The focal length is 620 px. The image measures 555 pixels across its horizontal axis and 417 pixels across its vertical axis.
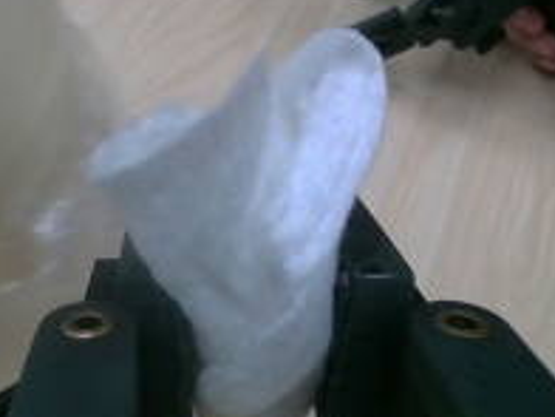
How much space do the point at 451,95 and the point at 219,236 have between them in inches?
11.67

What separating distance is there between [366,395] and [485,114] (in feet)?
0.931

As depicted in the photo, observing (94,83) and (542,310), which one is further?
(94,83)

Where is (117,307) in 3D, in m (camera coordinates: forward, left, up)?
(0.076, 0.020, -0.012)

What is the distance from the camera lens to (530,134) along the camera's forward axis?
338 millimetres

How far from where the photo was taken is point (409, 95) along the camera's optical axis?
344mm

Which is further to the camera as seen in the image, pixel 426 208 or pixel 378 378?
pixel 426 208

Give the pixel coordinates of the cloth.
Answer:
(290, 146)

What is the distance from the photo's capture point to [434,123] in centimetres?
33.1

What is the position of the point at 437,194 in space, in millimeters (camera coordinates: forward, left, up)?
(300, -72, 7)

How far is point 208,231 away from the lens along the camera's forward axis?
7.8 centimetres

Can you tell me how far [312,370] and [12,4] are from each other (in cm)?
7.5

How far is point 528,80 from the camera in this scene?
1.206ft

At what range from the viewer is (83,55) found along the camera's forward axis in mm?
321

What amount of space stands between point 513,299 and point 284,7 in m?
0.216

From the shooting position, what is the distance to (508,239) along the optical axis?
0.289 metres

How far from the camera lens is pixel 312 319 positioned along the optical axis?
0.081 metres

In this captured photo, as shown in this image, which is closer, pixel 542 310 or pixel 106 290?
pixel 106 290
